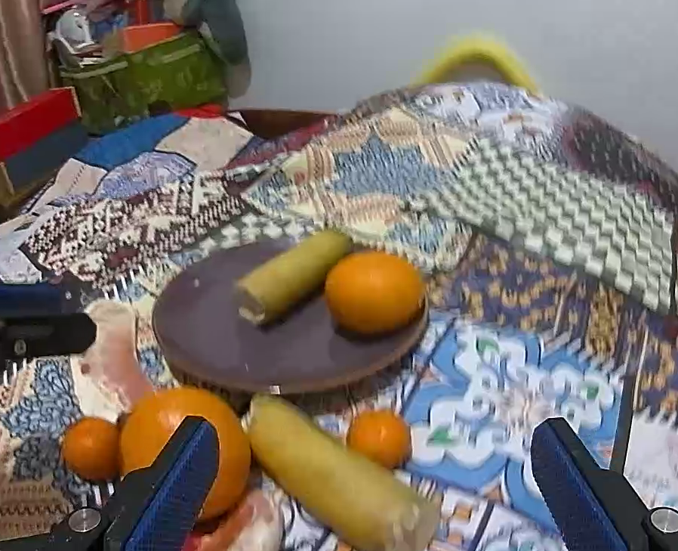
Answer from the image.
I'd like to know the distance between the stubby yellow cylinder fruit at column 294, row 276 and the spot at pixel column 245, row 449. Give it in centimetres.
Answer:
About 14.2 cm apart.
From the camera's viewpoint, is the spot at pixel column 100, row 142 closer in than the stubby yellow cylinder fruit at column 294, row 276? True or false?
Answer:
False.
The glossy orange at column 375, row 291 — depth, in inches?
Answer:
Looks like 11.4 in.
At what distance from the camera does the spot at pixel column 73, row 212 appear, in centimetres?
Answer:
Approximately 49.3 cm.
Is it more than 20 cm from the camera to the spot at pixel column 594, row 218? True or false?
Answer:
True.
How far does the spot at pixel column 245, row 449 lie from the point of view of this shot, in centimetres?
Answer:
About 21.2 cm.
